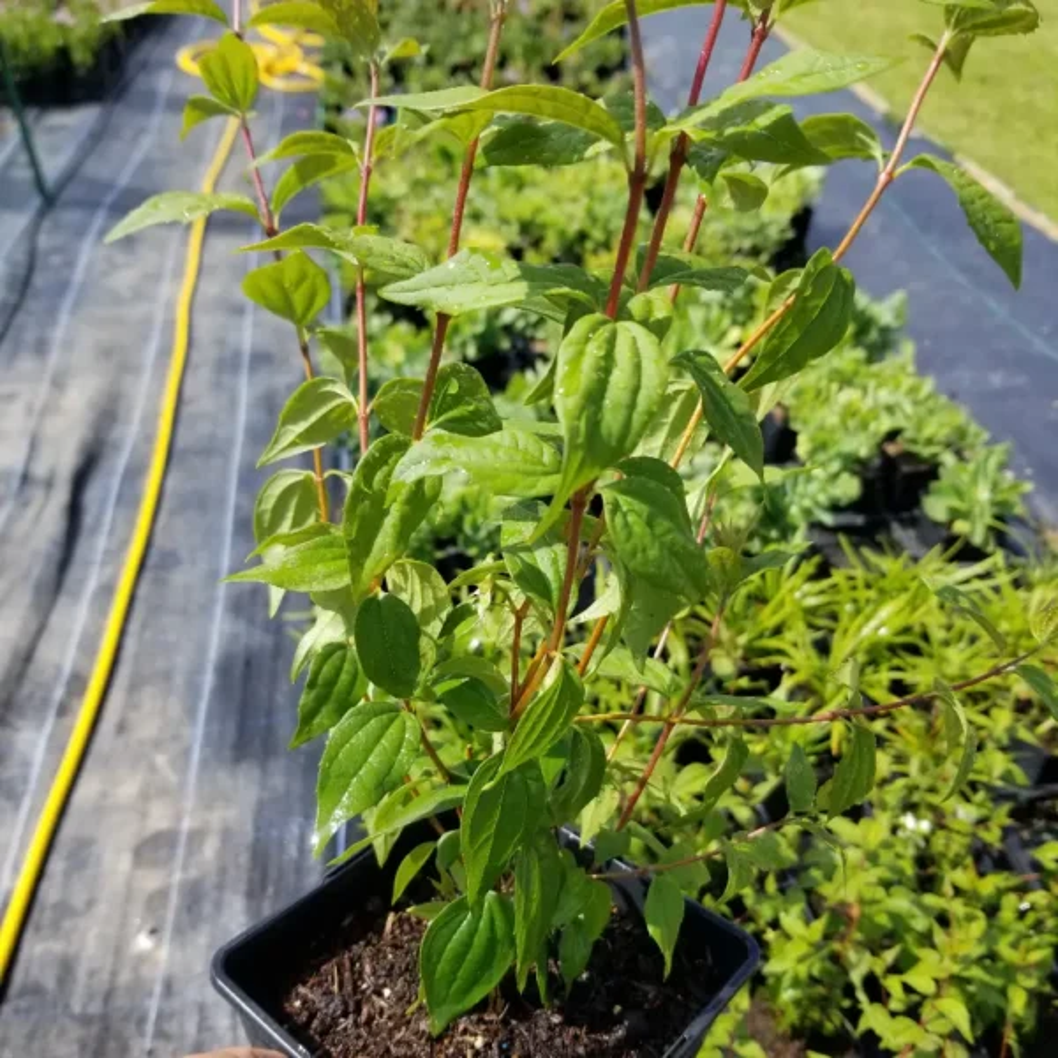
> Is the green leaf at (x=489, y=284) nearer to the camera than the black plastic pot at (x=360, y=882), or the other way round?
the green leaf
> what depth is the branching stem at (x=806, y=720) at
0.374 m
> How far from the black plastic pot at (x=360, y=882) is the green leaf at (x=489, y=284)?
0.228 m
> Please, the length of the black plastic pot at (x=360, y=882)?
0.161 m
